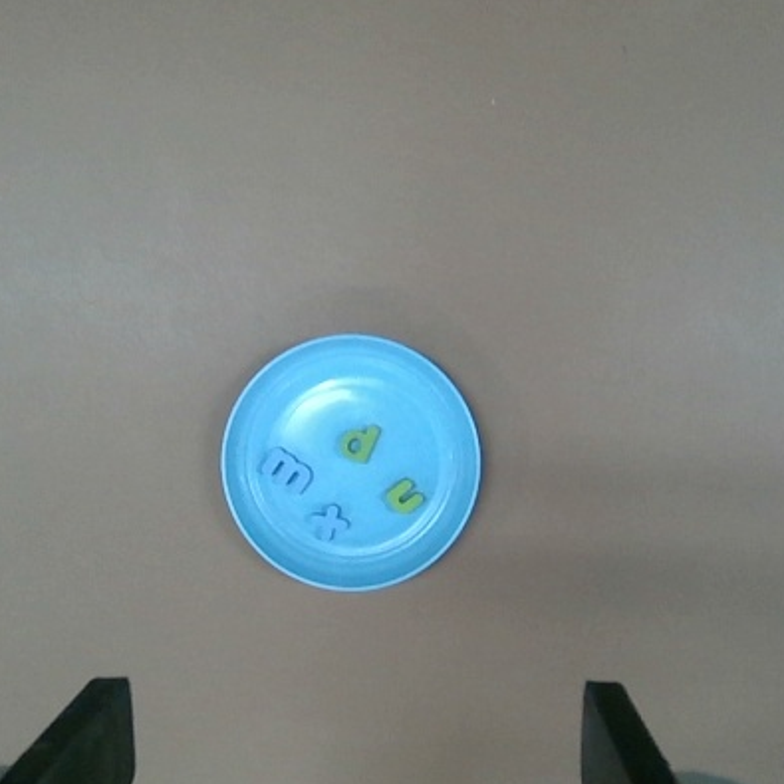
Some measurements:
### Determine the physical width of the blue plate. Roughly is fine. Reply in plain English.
Looks like 20cm.

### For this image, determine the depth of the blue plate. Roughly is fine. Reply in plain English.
Approximately 61cm.

